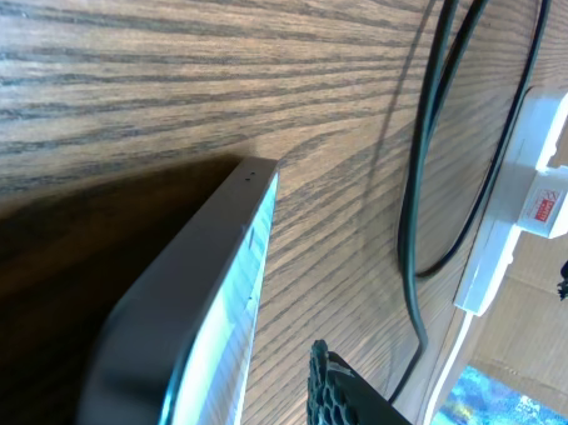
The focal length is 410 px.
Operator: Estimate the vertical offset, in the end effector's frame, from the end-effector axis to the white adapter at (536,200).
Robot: 4.9 cm down
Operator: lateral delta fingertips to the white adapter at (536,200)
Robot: 22.9 cm right
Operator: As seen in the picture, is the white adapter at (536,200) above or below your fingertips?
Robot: above
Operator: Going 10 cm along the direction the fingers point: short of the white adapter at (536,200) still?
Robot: yes
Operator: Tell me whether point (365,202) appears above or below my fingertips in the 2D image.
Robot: above
